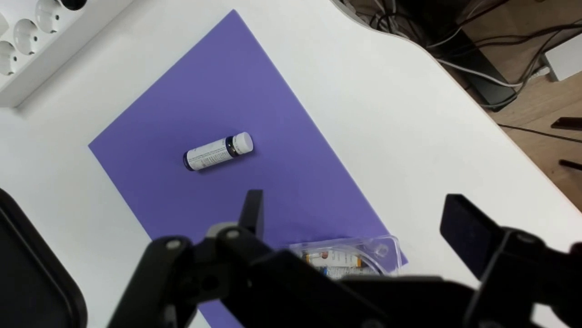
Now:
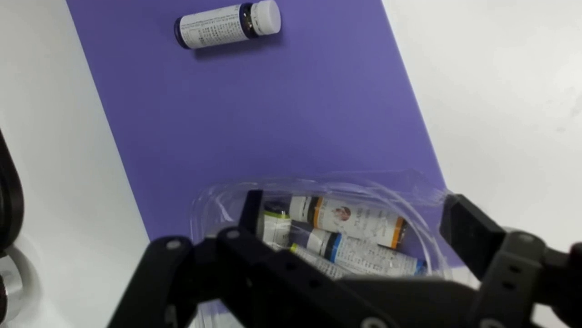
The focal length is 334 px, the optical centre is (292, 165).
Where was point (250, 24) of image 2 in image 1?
[233, 150]
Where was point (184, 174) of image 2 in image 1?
hidden
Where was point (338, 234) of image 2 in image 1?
[324, 266]
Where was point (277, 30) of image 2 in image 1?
[251, 149]
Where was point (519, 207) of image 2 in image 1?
[424, 221]
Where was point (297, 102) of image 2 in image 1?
[275, 188]
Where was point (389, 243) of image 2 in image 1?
[356, 265]
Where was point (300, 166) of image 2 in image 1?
[289, 228]
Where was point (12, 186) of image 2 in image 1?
[73, 294]
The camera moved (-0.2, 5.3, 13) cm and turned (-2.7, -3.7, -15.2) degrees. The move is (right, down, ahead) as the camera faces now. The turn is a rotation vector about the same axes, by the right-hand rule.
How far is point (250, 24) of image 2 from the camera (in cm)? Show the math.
Match in image 1: (233, 150)
Lens distortion: small
Without the rotation = (233, 150) rotated by (2.7, 3.7, 15.2) degrees = (263, 122)
Shift in y = 122 - 24 = 98 px
Pixels from centre = 122 - 165 = -43 px
Depth = (focal length * move down - pixels from centre * move ahead) / shift = (334 * 5.3 - (-43) * 13) / 98 = (1770.2 - (-559)) / 98 = 2329.2 / 98 = 23.8 cm
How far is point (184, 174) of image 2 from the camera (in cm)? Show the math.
Match in image 1: hidden, so can't triangulate
Depth by eye ≈ 29.4 cm
